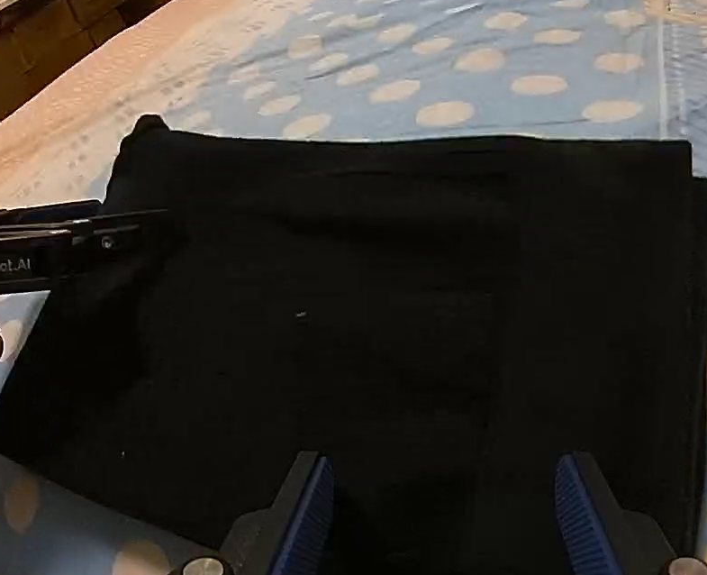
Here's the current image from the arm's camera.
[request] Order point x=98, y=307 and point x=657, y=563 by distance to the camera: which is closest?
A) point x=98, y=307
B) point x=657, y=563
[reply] B
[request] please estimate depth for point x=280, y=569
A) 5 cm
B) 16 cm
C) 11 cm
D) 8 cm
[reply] D
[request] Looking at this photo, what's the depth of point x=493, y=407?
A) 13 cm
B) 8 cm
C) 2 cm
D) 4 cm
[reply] A
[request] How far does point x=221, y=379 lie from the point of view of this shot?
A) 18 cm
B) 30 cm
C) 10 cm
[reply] A
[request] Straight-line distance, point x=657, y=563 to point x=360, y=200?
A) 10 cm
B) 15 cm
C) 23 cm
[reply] B
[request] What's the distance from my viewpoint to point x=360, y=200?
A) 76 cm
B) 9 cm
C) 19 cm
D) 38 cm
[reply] C
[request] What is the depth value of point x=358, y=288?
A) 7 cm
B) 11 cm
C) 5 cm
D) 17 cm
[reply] D
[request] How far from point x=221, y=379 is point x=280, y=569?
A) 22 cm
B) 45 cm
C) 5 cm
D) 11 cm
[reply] D
